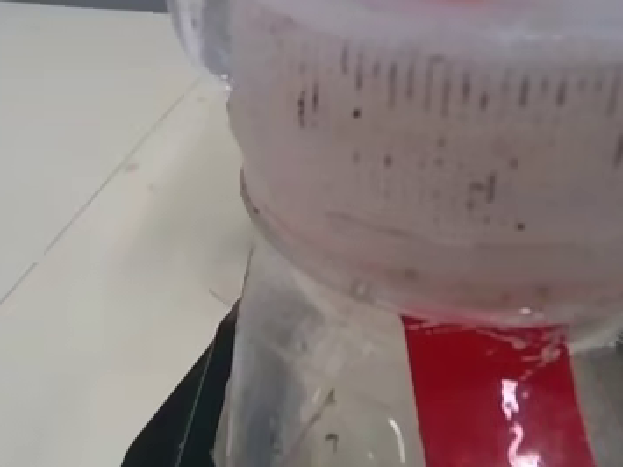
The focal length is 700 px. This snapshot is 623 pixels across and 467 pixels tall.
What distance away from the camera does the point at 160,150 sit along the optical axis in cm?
43.2

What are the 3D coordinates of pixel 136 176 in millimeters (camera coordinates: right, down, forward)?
(-99, -33, 406)

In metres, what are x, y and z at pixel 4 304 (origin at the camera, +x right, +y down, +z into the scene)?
(-0.134, 0.031, 0.316)

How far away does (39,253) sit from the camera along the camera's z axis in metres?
0.347

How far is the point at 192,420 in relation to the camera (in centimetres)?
6.9

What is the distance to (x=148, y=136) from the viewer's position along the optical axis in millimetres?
448

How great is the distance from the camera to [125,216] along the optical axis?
37.2cm

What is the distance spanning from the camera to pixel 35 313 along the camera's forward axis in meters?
0.310

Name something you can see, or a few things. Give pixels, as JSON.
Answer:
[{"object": "ribbed white cap", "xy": [492, 107]}]

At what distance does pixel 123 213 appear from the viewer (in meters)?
0.373

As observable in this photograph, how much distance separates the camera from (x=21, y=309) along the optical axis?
1.023 ft
